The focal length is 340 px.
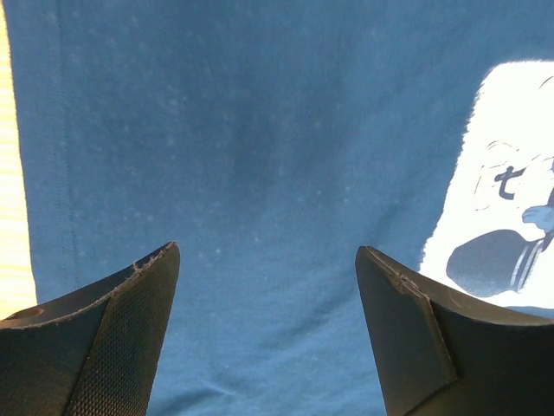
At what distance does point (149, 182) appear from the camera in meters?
0.204

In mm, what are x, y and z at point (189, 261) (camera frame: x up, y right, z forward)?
(-34, -59, 225)

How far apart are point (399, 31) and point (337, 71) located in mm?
42

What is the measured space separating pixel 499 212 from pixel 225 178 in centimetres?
19.5

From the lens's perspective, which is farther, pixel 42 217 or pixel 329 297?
pixel 329 297

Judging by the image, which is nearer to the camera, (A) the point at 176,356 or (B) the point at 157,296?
(B) the point at 157,296

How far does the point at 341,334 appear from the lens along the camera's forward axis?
0.856 ft

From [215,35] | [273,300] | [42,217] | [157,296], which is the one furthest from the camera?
[273,300]

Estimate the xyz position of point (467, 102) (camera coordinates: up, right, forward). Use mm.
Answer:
(67, 119, 211)

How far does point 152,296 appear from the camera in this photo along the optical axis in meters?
0.114

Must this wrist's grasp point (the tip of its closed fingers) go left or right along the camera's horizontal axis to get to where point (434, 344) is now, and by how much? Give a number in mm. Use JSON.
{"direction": "right", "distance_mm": 40}

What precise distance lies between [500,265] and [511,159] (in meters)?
0.084

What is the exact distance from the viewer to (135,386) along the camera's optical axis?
100 millimetres

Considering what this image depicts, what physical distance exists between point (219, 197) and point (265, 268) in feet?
0.194

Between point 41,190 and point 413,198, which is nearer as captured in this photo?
point 41,190

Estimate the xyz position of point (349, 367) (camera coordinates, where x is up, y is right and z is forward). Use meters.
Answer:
(-0.128, 0.058, 0.274)

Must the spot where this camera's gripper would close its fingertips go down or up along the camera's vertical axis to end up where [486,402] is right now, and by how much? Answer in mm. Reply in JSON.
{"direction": "down", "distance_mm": 19}

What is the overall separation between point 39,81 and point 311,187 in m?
0.162

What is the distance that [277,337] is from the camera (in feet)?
0.834

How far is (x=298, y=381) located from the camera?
0.272 m

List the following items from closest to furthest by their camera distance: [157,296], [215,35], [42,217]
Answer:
1. [157,296]
2. [215,35]
3. [42,217]

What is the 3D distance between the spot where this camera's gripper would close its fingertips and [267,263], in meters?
0.085

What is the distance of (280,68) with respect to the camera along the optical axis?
191mm

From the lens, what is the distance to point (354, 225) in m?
0.231

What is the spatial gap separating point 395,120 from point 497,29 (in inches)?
3.05

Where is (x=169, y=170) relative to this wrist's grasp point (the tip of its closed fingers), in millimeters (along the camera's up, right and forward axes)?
(42, -62, 54)

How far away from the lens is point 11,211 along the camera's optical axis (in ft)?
0.655
